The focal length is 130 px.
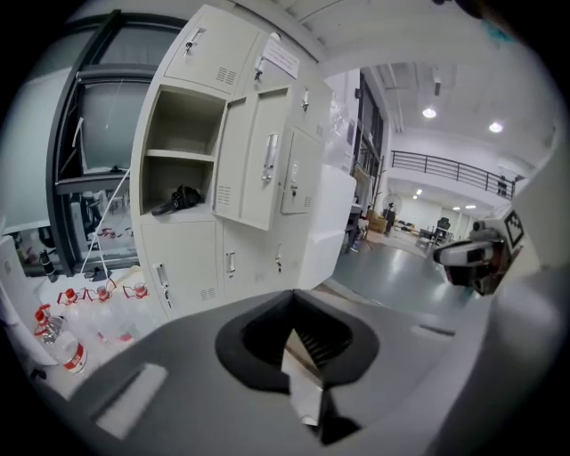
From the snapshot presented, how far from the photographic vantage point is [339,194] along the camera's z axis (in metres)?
0.992

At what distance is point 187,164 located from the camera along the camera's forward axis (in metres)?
0.569

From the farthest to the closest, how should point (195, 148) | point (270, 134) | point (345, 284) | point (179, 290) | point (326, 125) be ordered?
point (345, 284) > point (326, 125) > point (195, 148) > point (179, 290) > point (270, 134)

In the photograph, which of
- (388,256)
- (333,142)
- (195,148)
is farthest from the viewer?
(388,256)

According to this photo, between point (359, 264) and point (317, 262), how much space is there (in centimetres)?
107.0

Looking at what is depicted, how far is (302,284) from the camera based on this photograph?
1.024 meters

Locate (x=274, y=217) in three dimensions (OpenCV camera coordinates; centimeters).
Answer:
(-6.4, -4.3, 66.5)

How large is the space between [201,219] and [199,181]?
0.417 meters

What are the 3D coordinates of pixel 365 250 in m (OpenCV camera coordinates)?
(1.450, 0.455, 2.279)

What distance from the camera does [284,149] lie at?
57.7cm

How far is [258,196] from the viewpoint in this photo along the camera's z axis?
0.368 meters

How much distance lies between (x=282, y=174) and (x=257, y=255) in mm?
417

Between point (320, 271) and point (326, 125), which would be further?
point (320, 271)

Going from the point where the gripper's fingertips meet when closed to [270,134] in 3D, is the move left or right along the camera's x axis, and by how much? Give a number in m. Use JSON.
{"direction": "left", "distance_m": 0.055}

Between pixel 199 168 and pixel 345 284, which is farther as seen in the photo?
pixel 345 284

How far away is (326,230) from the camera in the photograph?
3.285 feet

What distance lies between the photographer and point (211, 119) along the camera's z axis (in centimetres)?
52.5

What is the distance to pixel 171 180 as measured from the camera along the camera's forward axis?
0.581 meters

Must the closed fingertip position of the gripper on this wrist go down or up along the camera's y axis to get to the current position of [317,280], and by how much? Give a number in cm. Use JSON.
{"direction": "down", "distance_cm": 42.1}

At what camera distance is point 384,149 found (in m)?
4.286

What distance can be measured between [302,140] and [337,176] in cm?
40.3

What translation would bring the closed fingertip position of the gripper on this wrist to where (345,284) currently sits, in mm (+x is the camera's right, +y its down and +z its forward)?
(567, 532, 1116)

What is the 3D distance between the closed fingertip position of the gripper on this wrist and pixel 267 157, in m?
0.331

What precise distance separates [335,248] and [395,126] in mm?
6967

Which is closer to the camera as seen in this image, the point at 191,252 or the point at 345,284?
the point at 191,252

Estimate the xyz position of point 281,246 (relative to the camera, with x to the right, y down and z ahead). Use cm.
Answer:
(-3.3, 11.5, 76.4)

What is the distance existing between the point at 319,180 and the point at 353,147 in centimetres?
178.5
